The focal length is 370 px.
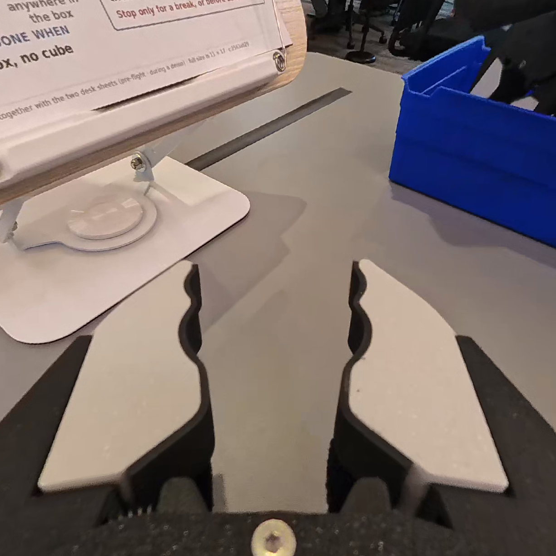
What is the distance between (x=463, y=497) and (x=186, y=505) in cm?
4.4

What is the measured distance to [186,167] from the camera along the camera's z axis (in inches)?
15.67

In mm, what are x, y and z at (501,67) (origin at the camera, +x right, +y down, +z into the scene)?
(202, -189, 337)

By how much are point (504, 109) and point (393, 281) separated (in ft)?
0.873

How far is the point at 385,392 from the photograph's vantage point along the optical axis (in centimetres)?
7.5

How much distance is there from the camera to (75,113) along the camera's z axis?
0.173 meters

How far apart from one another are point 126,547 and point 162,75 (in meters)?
0.220

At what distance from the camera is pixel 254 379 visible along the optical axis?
0.228 metres

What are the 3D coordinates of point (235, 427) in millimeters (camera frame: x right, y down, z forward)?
(-24, 86, 206)

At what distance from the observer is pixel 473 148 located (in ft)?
1.067

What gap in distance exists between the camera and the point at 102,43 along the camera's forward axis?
183 millimetres

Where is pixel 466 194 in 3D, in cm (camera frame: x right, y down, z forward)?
(18.1, -7.9, 35.5)

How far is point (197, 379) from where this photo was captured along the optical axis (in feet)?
0.255

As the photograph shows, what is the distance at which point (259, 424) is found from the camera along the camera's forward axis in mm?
208

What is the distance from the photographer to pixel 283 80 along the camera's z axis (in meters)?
0.285

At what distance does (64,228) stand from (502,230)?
0.396 meters
